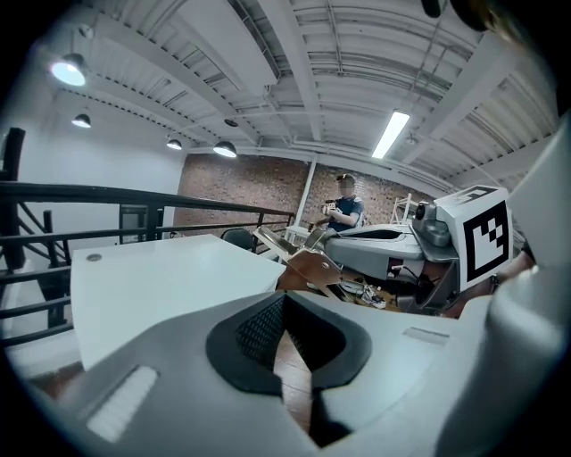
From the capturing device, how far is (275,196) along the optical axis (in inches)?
143.83

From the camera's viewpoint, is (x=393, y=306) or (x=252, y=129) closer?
(x=393, y=306)

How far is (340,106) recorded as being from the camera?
1.78 meters

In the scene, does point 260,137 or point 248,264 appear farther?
point 260,137

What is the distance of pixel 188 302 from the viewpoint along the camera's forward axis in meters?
0.31

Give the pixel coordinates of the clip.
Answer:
[309, 263]

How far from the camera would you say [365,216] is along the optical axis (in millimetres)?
2917

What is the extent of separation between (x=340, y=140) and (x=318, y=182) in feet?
3.87

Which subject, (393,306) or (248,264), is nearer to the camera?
(248,264)

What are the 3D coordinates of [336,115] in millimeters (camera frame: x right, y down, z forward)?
(940, -2044, 2018)

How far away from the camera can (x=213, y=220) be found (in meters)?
4.44

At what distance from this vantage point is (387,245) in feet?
0.36

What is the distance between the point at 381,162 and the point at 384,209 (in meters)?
1.08

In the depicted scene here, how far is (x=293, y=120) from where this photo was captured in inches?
100.96

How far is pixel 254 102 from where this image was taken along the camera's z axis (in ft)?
7.09

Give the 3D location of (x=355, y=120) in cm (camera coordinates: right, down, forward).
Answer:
(130.4, -196.6, 200.2)

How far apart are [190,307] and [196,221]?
18.119 ft

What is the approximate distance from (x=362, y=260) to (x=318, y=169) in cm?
352.0
